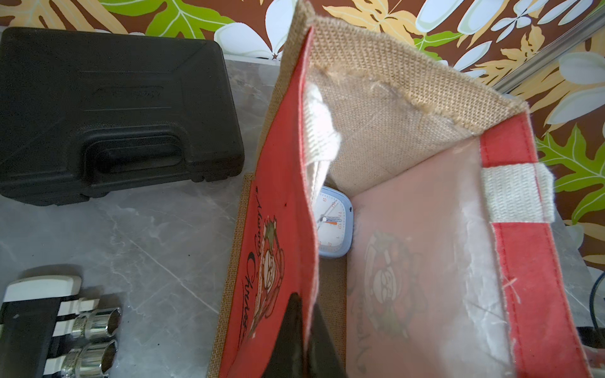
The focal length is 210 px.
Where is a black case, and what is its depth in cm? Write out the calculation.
Position in the image: (114, 108)
Edges: (122, 34), (122, 189)
Size in the image = 189 - 34 = 155 px
Physical size ≈ 18.7 cm
Distance = focal length · physical size / size in the image = 210 · 18.7 / 155 = 25.3 cm
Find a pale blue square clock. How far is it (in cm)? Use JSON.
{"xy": [333, 228], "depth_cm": 30.1}
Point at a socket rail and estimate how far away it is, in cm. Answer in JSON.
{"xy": [96, 324], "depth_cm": 20.8}
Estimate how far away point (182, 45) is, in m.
0.29
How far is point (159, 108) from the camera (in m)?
0.25
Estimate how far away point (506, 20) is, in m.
0.47
